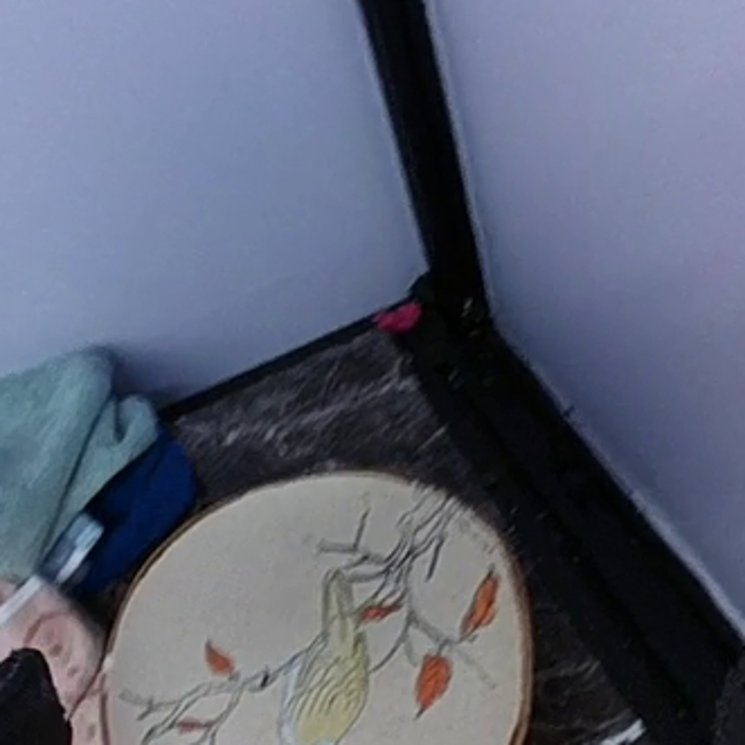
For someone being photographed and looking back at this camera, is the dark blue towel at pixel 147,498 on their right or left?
right
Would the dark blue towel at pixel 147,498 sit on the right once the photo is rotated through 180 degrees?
yes
